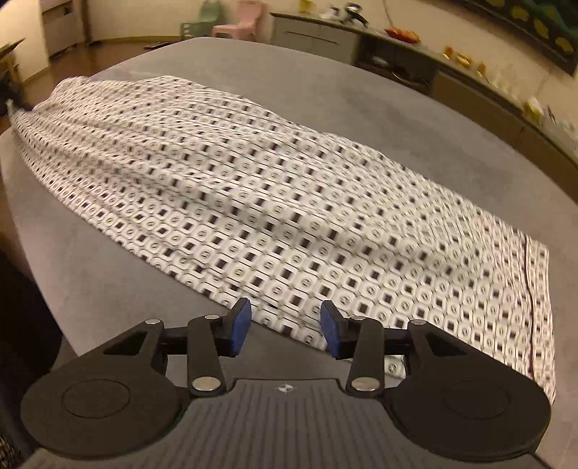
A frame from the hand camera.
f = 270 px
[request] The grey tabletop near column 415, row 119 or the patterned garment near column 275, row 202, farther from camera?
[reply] The grey tabletop is more distant.
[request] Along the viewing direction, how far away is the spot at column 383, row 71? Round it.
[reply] About 1.32 meters.
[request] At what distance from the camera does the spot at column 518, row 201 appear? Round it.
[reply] That's 0.35 meters.
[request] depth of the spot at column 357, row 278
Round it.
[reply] Its depth is about 0.20 meters.
